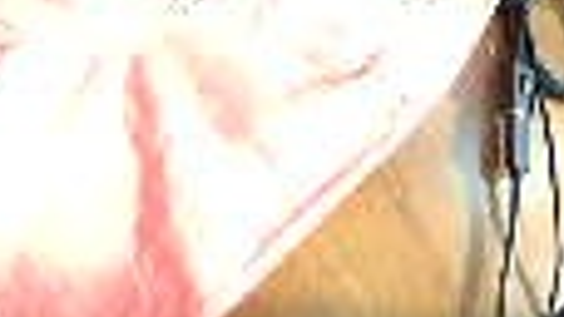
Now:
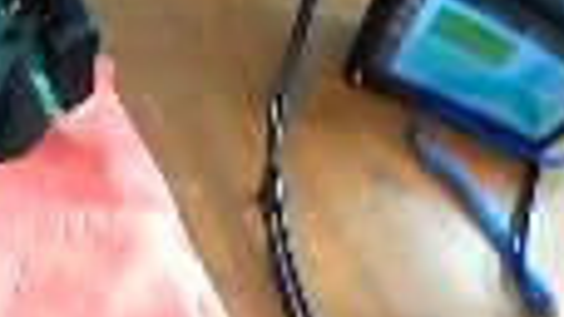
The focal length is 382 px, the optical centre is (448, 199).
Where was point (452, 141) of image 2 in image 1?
out of view
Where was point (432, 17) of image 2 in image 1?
out of view
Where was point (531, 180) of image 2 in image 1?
out of view
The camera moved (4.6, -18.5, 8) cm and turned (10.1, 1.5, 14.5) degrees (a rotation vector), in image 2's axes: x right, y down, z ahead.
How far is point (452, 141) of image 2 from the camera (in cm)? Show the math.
Match in image 1: out of view, so can't triangulate
Estimated depth ≈ 23.4 cm
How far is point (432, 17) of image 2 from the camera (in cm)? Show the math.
Match in image 1: out of view, so can't triangulate
Estimated depth ≈ 18.1 cm
